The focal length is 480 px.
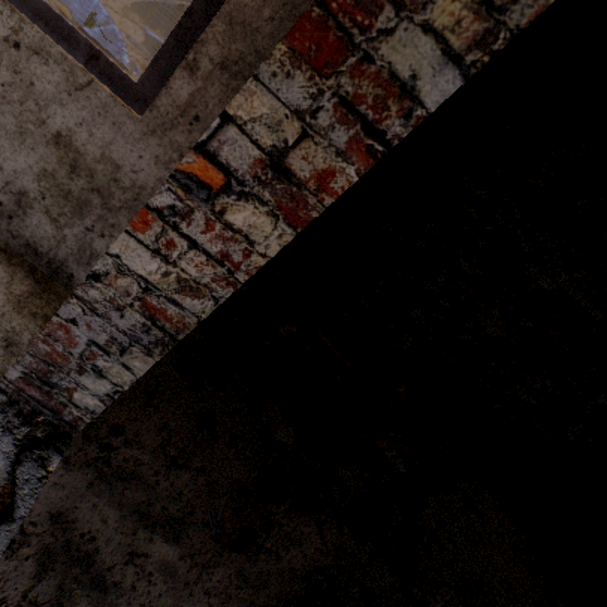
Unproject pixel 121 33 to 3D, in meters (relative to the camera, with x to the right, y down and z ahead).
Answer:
(-6.27, -9.32, 15.07)

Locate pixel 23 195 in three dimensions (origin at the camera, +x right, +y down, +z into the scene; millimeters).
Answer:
(-1039, -402, 1647)

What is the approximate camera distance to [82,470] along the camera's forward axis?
5.07ft

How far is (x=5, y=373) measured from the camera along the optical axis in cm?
152

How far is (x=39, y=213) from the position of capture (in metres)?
1.69

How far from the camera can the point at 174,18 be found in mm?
19961

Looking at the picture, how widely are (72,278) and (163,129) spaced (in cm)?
77

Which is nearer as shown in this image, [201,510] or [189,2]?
[201,510]

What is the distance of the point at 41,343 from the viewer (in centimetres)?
135

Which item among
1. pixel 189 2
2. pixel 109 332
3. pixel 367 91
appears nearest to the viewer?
pixel 367 91

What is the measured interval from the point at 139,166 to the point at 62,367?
0.69m

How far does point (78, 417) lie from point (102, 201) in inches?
29.2

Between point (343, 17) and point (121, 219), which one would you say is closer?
point (343, 17)

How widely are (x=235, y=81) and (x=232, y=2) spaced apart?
21 centimetres

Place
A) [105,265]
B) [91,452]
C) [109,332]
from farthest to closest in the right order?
[91,452] → [109,332] → [105,265]

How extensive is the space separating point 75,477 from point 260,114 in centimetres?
127

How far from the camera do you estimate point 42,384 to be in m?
1.45

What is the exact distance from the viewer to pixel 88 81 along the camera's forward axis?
1.39 meters

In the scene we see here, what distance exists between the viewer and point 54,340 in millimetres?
1340

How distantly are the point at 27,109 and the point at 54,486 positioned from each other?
121 centimetres

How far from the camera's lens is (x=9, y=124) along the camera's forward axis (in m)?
1.49

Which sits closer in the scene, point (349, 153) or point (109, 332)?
point (349, 153)

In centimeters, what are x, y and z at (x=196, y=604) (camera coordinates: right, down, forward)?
(-35, 94, 160)
